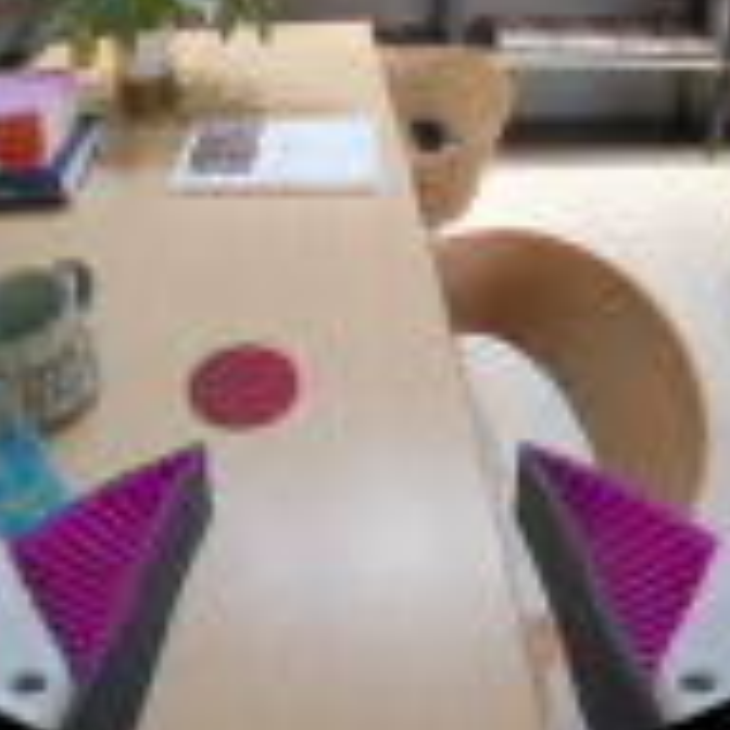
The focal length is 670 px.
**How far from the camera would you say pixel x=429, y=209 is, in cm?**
It's about 96.1 cm away.

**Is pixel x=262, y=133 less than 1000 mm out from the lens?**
Yes

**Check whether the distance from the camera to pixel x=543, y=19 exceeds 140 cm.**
Yes

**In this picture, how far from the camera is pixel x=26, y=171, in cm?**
Looks like 68.0 cm.

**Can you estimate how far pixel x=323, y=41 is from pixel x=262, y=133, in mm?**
~451 mm

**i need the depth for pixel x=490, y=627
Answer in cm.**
About 37.7 cm.

